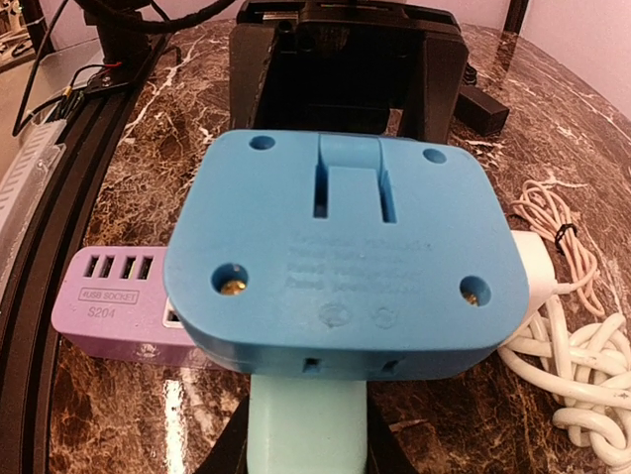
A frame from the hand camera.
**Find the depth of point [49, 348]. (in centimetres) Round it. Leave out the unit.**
14

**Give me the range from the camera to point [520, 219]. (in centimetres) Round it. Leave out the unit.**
21

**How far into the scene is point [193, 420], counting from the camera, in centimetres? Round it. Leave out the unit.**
13

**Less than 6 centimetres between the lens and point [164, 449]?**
No.

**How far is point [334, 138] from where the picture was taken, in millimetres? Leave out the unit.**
75

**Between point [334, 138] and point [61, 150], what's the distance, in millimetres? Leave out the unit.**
297

